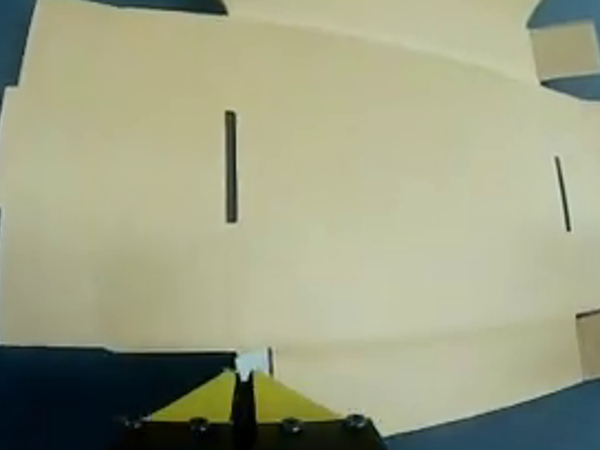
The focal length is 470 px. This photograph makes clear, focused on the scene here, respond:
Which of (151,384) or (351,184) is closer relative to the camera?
(151,384)

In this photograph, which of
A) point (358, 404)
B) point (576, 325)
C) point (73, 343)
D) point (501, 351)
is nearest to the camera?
point (73, 343)

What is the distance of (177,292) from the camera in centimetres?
16.0

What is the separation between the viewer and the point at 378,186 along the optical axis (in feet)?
0.649

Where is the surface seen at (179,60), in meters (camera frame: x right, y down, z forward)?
(-0.048, -0.067, 0.176)

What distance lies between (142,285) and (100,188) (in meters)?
0.038

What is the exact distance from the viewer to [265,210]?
177mm

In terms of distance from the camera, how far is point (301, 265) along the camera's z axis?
0.586ft

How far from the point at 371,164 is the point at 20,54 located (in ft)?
0.508

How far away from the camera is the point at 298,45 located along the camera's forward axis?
0.198 m

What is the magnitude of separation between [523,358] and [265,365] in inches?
5.37

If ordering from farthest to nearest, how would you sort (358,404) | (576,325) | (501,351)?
(576,325)
(501,351)
(358,404)

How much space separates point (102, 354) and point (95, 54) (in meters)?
0.116

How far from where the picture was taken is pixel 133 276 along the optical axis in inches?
6.10

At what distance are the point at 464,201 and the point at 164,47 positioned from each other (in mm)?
153

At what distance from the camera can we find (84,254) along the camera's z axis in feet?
0.492

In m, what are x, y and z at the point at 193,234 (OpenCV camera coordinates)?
(-0.039, 0.004, 0.166)

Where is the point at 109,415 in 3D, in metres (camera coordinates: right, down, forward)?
(-0.065, 0.068, 0.143)

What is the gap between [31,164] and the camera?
5.83 inches

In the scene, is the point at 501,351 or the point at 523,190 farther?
the point at 523,190

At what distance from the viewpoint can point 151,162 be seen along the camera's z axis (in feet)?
0.541

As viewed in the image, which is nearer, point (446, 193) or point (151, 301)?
point (151, 301)

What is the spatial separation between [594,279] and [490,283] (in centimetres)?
9.6
